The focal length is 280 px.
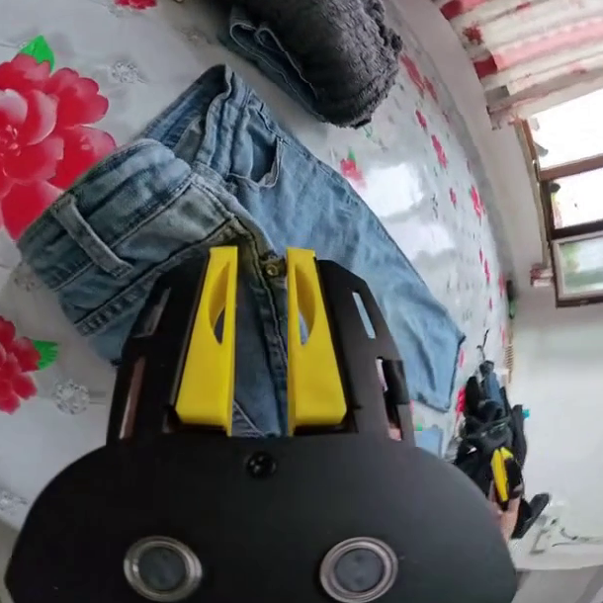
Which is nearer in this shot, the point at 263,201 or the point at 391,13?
the point at 263,201

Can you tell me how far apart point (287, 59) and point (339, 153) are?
6.76 inches

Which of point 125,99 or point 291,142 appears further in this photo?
point 291,142

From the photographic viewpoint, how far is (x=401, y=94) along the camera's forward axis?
0.666 meters

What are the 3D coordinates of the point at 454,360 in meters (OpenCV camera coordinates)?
(0.444, 0.183, 0.752)

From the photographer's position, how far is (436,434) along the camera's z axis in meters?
0.671

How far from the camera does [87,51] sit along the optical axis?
141mm

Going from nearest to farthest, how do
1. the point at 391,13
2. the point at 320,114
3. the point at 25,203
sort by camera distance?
the point at 25,203
the point at 320,114
the point at 391,13

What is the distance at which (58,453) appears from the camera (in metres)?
0.155

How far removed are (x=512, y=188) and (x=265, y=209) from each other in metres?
1.734

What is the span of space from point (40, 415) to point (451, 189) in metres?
1.141

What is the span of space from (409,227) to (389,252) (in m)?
0.129

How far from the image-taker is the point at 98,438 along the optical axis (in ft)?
0.592

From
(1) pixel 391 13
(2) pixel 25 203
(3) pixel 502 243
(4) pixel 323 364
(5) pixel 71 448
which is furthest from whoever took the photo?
(3) pixel 502 243

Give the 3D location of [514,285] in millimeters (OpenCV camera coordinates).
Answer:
(1692, -49, 1866)

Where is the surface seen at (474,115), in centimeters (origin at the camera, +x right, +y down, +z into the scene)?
(92.7, -88.1, 105.9)

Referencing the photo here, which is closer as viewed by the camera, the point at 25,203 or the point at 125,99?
the point at 25,203

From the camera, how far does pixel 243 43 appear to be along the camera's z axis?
0.811ft

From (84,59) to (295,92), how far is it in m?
0.280

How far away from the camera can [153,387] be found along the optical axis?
66 mm

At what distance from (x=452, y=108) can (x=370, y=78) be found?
123.1 centimetres

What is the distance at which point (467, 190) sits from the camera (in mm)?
1059

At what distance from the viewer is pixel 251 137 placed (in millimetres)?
270
